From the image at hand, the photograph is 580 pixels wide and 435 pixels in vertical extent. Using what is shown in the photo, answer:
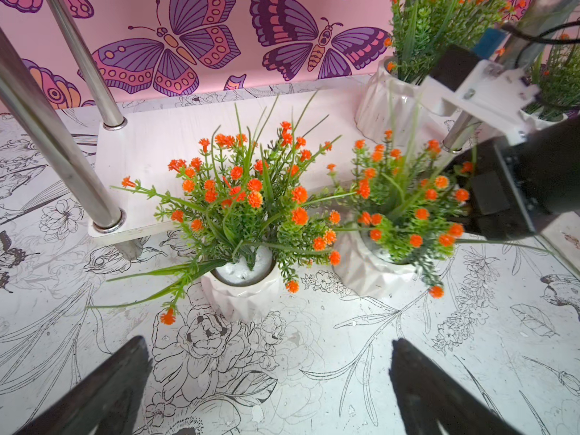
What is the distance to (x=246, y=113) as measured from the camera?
0.374m

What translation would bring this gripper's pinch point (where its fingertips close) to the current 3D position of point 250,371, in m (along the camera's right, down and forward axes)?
(-0.033, 0.094, 0.147)

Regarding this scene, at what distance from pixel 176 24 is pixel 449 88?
480 millimetres

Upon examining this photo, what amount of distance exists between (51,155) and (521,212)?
327mm

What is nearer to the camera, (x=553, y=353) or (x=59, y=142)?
(x=59, y=142)

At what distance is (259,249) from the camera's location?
0.227m

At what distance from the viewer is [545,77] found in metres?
0.421

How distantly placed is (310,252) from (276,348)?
0.490 ft

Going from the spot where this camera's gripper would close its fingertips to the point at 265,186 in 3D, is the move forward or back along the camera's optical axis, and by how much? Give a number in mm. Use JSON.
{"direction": "forward", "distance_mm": 64}

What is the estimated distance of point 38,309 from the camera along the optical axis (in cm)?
24.2

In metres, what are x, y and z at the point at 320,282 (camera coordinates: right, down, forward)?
(0.036, 0.074, 0.306)

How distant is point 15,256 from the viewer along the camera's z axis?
26.8 cm

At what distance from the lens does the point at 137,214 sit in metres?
0.248

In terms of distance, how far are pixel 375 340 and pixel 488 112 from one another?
0.741ft

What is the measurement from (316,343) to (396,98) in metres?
0.294

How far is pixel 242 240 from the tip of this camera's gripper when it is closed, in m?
0.090

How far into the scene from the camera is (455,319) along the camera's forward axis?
0.304 meters

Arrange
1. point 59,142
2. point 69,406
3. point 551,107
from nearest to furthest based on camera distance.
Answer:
point 69,406 → point 59,142 → point 551,107

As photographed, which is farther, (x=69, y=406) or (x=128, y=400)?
(x=128, y=400)

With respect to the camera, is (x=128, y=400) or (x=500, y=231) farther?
(x=500, y=231)

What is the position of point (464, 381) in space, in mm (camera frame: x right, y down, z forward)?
(177, 157, 269)

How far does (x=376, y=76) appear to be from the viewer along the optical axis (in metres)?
0.336

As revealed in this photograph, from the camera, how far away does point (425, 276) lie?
20.8 cm

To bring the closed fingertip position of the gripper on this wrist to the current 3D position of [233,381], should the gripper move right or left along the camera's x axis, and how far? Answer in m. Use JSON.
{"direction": "left", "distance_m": 0.048}

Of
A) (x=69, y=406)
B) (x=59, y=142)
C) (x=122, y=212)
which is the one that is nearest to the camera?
(x=69, y=406)

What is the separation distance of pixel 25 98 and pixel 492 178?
12.26 inches

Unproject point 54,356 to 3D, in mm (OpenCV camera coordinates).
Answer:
(-231, 128, 223)
